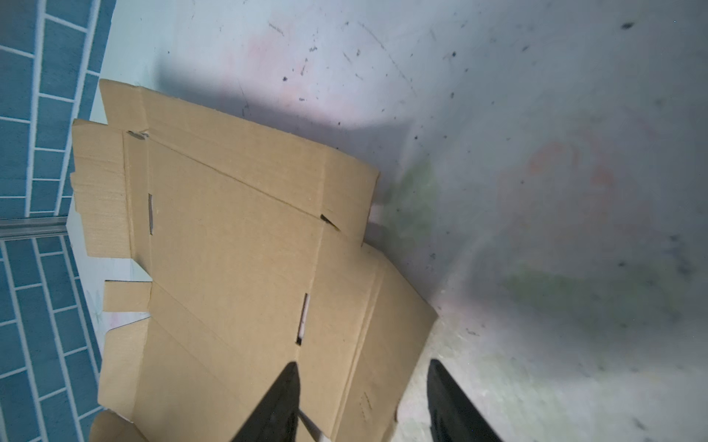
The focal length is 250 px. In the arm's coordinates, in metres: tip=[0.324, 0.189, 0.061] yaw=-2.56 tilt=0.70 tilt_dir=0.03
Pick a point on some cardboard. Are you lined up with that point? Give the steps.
Cardboard: at (232, 204)
Where the gripper would land if lowered straight down: (409, 322)
Error right in the image: about -0.125 m
Error up in the image: about 0.057 m
Image right, in the arm's axes = (cos(yaw), sin(yaw)) = (cos(-2.56), sin(-2.56)) = (-0.836, -0.549)
Image up, in the arm's axes = (-sin(yaw), cos(yaw)) = (0.549, -0.836)
Move = error right * image right + error up * image up = -0.125 * (-0.836, -0.549) + 0.057 * (0.549, -0.836) = (0.136, 0.021) m
Goal = tip + move = (0.324, 0.189) + (0.136, 0.021) = (0.460, 0.210) m
Distance to move = sqrt(0.136^2 + 0.021^2) = 0.138 m
Lined up (within 0.02 m)? 0.138 >= 0.02, so no
